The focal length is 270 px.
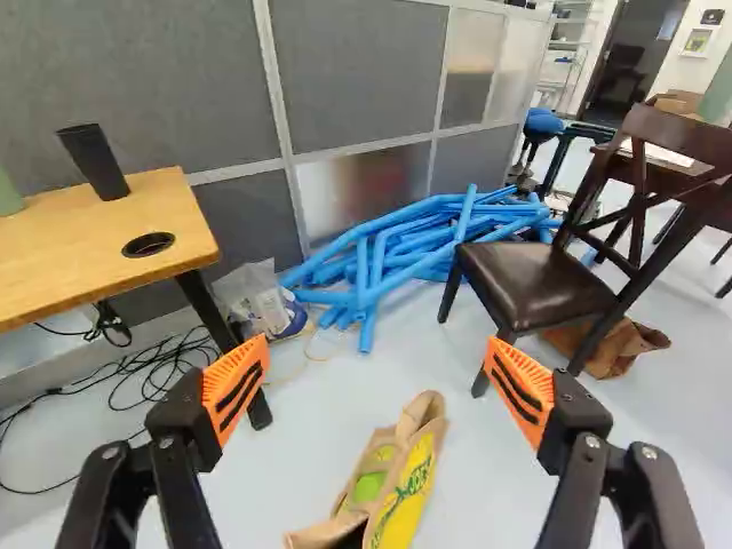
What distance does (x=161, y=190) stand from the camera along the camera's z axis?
757 mm

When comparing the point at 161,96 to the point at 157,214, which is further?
the point at 161,96

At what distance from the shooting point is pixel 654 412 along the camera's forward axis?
1.010m

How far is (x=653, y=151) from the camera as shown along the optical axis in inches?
33.28

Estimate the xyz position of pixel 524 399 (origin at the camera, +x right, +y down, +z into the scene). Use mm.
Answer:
(73, 57, 135)

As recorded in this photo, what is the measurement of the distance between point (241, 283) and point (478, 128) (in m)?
1.664

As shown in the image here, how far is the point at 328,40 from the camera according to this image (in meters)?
0.999

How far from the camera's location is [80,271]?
483 mm

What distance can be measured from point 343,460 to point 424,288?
93.3 cm

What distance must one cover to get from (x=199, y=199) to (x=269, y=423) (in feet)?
2.817

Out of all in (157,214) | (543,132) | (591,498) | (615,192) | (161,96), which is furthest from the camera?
(615,192)

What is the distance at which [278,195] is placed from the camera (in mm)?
1205

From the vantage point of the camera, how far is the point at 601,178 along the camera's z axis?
937 millimetres

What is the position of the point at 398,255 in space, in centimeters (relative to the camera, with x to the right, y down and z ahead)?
(12.1, -16.0, 148.0)

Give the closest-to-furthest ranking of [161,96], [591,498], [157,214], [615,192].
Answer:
[591,498] → [157,214] → [161,96] → [615,192]

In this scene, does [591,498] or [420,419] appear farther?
[420,419]

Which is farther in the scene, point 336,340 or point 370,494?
point 336,340

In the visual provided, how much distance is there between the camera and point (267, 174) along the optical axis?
1.131m

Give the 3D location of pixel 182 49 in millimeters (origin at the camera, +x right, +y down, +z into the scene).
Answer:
(-580, -705, 797)

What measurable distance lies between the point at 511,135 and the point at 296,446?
2289mm

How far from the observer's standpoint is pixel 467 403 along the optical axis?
3.407 feet

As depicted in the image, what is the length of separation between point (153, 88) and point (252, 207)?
46.0 cm

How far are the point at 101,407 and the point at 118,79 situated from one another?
1.120 metres
